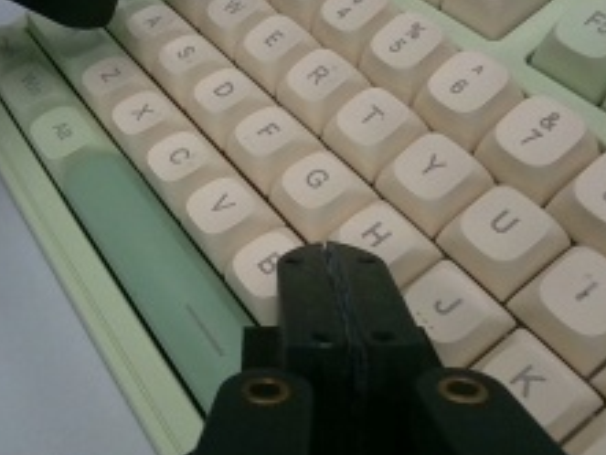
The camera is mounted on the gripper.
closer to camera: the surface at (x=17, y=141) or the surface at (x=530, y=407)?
surface at (x=530, y=407)
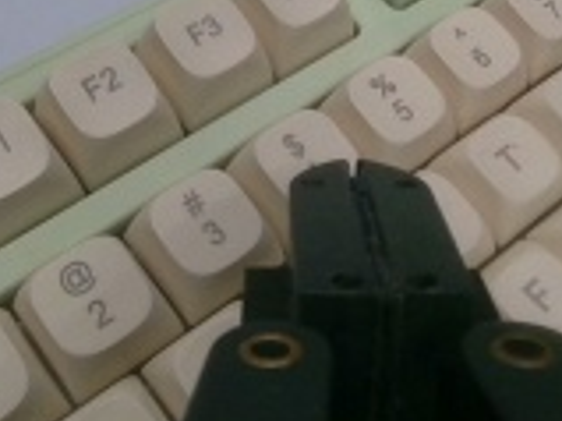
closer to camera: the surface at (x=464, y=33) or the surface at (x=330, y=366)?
surface at (x=330, y=366)
